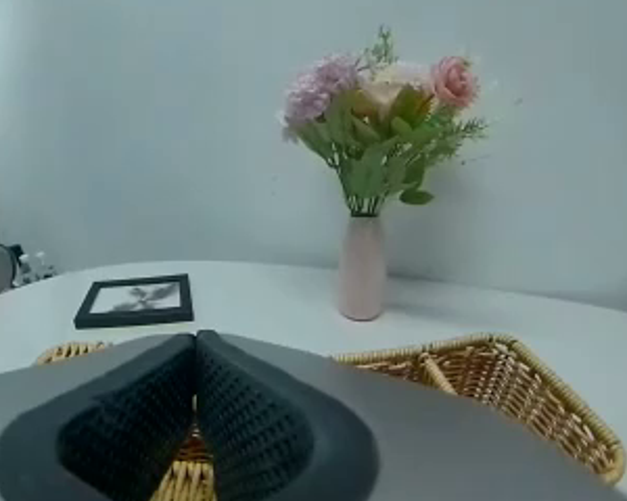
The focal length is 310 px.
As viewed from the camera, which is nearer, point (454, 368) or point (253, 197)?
point (454, 368)

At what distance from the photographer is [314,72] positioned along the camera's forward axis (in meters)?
0.290

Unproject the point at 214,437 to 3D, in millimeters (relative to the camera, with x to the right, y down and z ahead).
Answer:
(-28, 63, 99)

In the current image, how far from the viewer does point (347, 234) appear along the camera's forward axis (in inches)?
16.19

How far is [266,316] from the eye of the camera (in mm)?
421

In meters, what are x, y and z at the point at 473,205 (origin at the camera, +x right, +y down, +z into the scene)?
(0.230, -0.055, 0.466)

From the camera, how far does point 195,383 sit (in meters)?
0.104

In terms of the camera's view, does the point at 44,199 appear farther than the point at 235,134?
Yes

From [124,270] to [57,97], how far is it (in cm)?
84.1

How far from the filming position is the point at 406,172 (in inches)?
14.23

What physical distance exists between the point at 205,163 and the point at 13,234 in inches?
69.82

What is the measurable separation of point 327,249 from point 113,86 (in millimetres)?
697

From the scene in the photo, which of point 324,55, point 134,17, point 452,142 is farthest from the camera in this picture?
point 134,17

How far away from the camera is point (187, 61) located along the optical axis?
549 millimetres

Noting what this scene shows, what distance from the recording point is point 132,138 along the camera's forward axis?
0.685 metres

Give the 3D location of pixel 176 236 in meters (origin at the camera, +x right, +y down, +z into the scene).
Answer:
(-0.325, -0.024, 0.723)

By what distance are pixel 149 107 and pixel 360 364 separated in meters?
0.709

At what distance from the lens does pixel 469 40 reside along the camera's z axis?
38.7 cm

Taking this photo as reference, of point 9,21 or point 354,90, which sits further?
point 9,21

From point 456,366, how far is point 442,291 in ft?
0.909

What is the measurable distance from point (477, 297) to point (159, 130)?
69.7 centimetres

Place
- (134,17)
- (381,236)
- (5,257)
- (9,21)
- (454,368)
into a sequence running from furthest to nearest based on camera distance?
(9,21) > (134,17) > (381,236) > (454,368) > (5,257)

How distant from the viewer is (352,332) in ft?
1.297
